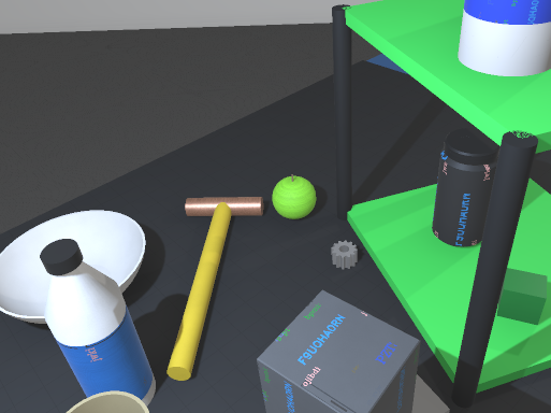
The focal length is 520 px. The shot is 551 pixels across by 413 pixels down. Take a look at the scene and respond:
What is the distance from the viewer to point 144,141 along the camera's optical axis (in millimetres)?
2530

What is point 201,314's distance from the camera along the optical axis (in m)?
0.596

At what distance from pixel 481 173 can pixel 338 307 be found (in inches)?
11.77

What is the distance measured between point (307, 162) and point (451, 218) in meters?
0.296

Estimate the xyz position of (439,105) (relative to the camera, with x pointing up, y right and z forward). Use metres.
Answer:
(0.188, 0.307, 0.970)

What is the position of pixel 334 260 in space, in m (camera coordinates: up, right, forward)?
(-0.069, 0.075, 0.663)

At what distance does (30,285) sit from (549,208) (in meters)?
0.685

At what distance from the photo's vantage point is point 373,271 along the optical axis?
0.651 meters

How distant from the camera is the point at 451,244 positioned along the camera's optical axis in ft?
2.116

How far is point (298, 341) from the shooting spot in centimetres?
34.5

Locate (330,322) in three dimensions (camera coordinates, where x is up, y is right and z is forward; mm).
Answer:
(-78, 37, 355)

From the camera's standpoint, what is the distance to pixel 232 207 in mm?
748

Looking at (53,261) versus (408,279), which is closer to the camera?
(53,261)

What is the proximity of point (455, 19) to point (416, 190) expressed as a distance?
292mm

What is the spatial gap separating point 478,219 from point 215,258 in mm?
325

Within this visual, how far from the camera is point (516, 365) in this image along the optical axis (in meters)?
0.514

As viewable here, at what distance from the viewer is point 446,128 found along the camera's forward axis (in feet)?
2.967

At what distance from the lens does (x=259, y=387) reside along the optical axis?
0.538 m

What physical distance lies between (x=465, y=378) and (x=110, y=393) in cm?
31.0
